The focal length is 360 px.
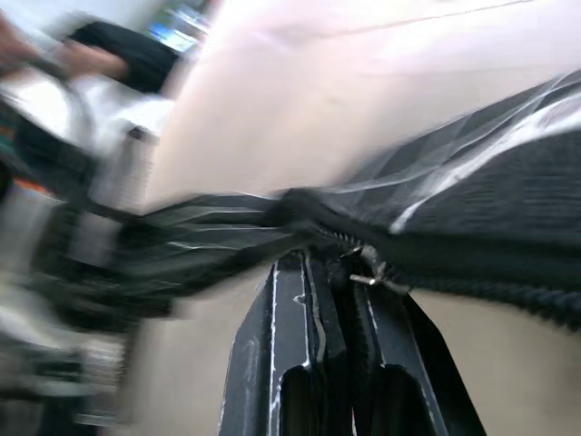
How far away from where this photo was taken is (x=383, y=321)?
0.211ft

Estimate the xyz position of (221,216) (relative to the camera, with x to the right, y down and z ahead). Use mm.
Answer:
(-20, -1, 111)

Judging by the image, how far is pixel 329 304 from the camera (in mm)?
70

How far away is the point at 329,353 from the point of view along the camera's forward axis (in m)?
0.06

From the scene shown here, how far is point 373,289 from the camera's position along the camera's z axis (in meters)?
0.07

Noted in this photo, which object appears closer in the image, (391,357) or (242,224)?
(391,357)

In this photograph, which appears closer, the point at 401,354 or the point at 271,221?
the point at 401,354

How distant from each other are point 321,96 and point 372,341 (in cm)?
20.5

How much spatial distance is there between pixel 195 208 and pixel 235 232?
19mm

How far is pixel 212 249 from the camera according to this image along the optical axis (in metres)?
0.11

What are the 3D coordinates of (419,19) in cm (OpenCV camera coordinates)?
(7.4, -11.1, 19.6)

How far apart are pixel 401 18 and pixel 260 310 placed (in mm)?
207

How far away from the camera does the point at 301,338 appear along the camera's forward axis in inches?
2.39

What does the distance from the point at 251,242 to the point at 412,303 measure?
0.05 metres

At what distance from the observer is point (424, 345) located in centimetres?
6.2

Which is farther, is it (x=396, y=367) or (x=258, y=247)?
(x=258, y=247)

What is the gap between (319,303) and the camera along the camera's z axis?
0.07m

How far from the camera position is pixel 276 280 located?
7.2cm

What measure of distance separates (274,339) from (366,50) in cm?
21.0

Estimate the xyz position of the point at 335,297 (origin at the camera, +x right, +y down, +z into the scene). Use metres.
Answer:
(0.010, 0.016, 0.074)
